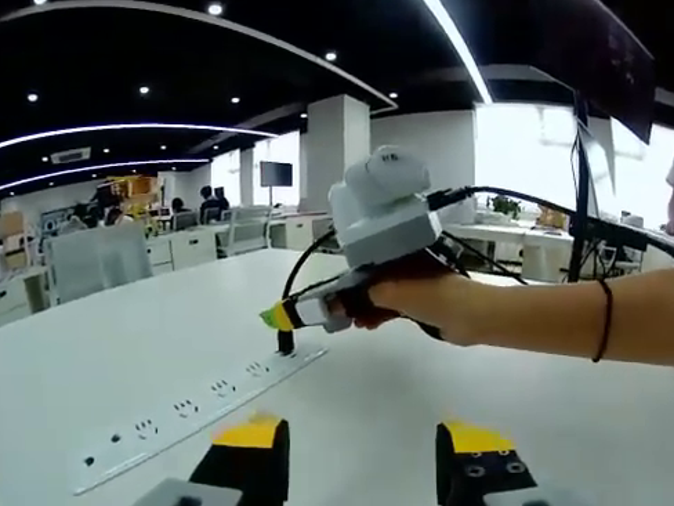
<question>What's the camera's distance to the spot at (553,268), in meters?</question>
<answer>The camera is 1.724 meters from the spot at (553,268).</answer>
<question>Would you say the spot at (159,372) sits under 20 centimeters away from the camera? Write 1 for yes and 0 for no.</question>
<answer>0</answer>
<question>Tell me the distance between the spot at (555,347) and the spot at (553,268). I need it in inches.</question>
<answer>roughly 84.5 inches</answer>
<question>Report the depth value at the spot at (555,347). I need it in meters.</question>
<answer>The spot at (555,347) sits about 0.144 meters away.</answer>
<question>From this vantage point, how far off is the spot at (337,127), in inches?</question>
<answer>153.3 inches from the camera.</answer>
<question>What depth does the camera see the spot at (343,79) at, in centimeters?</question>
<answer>Its depth is about 374.0 centimeters.</answer>
